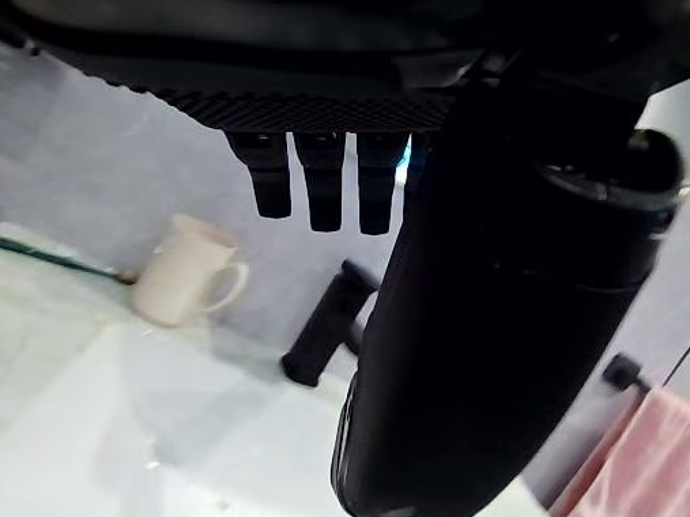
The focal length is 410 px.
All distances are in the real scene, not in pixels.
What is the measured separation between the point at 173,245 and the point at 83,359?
161mm

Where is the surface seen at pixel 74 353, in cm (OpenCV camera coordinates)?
(-25.7, 9.1, 43.1)

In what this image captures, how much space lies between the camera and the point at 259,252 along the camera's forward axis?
587mm

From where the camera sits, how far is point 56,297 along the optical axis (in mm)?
503

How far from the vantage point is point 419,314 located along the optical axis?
0.195ft

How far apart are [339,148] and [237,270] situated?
0.457m

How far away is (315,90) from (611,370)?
825mm

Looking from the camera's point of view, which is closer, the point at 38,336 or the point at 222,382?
the point at 38,336

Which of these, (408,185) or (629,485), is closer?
(408,185)

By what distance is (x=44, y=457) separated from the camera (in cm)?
32.4

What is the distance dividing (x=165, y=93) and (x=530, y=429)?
0.079 metres

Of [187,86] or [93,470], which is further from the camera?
[93,470]

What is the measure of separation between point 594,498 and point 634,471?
0.093 m

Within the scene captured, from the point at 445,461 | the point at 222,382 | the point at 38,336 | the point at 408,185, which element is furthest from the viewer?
the point at 222,382

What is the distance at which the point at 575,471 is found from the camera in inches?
29.07

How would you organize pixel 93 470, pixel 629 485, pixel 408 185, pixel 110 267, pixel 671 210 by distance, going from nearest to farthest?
pixel 671 210
pixel 408 185
pixel 93 470
pixel 110 267
pixel 629 485

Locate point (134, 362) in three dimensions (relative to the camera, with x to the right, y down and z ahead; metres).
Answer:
(-0.224, 0.112, 0.475)

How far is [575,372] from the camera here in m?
0.058

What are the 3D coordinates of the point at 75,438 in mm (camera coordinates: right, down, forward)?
(-214, 145, 359)

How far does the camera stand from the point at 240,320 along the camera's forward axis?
606 mm

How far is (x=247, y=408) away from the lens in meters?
0.524

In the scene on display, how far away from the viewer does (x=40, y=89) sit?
20.39 inches
